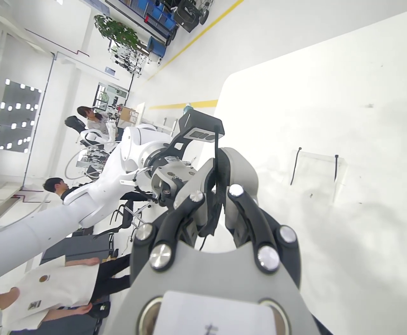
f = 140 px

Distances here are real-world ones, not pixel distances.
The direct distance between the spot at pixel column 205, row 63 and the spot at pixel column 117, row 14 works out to 3.47 meters.
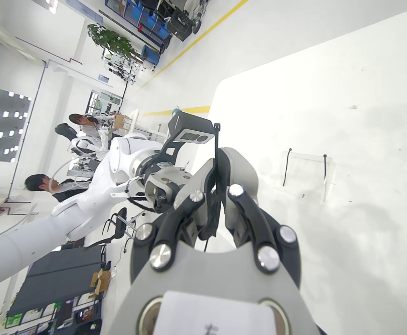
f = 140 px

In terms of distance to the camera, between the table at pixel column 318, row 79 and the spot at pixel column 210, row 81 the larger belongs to the spot at pixel column 210, row 81.
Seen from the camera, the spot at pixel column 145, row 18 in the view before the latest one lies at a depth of 3.75 meters.
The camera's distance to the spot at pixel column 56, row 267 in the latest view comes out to 3.09 meters.
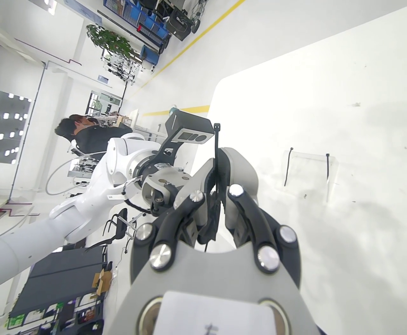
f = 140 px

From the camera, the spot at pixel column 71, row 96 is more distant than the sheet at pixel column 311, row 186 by 4.88 meters.
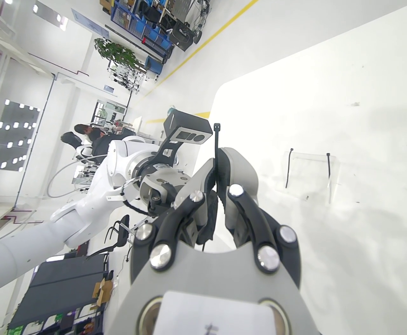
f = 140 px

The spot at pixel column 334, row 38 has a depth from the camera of 0.34 meters.
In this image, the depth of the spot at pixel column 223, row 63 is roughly 1.99 meters.
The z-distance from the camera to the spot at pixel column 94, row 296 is 3.16 meters.
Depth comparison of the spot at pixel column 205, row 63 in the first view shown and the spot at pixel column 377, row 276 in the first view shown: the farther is the spot at pixel column 205, row 63 in the first view shown.
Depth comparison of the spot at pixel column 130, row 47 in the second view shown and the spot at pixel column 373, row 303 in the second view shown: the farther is the spot at pixel column 130, row 47 in the second view shown.
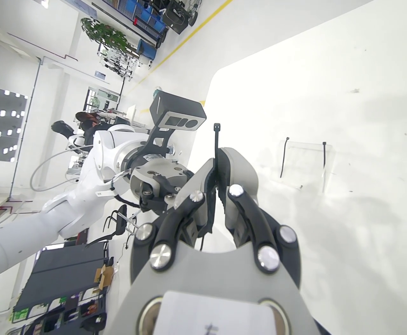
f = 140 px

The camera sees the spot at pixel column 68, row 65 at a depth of 4.88 meters.
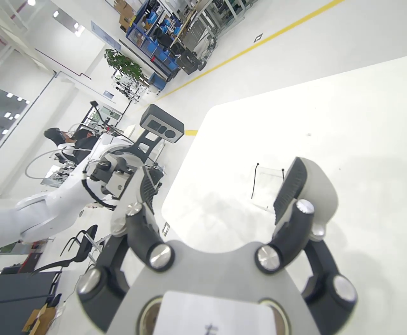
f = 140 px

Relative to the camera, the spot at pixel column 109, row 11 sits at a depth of 3.48 meters.
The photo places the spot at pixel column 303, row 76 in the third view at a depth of 0.37 meters.
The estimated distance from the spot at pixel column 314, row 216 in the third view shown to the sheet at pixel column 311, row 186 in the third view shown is 0.06 meters.
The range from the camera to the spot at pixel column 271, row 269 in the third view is 0.05 meters.
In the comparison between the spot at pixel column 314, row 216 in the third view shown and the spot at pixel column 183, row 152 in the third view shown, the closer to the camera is the spot at pixel column 314, row 216 in the third view shown.
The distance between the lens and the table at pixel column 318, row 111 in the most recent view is 0.36 meters.
